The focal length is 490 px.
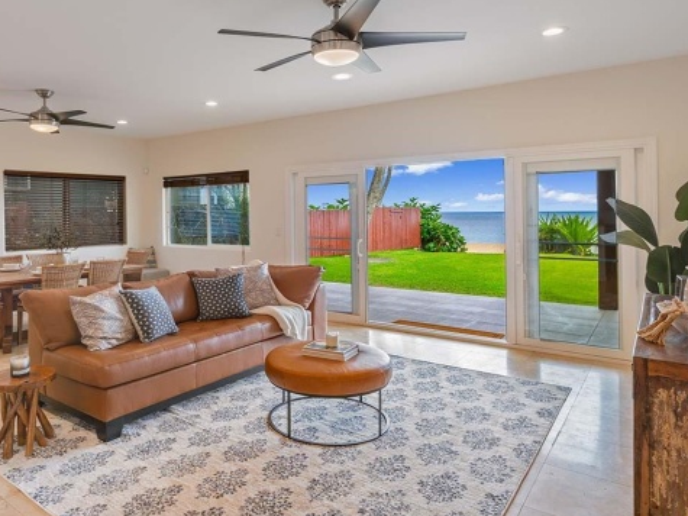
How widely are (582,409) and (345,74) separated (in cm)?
332

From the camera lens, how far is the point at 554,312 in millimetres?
5474

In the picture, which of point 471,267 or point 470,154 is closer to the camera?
point 470,154

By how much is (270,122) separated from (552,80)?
11.7 feet

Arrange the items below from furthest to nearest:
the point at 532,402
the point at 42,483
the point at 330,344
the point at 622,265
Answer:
the point at 622,265
the point at 532,402
the point at 330,344
the point at 42,483

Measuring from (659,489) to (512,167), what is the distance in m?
3.89

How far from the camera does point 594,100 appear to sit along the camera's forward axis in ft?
16.2

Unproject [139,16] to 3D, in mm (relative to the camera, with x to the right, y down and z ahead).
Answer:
(-1362, -1610, 2979)

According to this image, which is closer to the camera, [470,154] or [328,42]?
[328,42]

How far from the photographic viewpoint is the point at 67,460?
111 inches

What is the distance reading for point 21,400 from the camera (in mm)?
2817

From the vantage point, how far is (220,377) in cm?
389

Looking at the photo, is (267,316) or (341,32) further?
(267,316)

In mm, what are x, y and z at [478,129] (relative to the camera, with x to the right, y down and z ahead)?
(1399, -1410, 5481)

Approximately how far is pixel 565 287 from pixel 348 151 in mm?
2827

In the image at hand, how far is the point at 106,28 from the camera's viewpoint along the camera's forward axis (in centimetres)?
314

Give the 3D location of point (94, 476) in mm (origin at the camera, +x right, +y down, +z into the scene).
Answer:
(-1395, 1199, 2680)

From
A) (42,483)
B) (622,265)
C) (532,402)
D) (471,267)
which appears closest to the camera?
(42,483)

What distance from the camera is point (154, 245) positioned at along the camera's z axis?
8341 millimetres

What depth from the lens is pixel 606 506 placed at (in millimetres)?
2746

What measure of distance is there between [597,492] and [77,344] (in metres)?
3.28

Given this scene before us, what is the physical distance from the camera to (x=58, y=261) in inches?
240

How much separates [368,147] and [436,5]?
3.03m
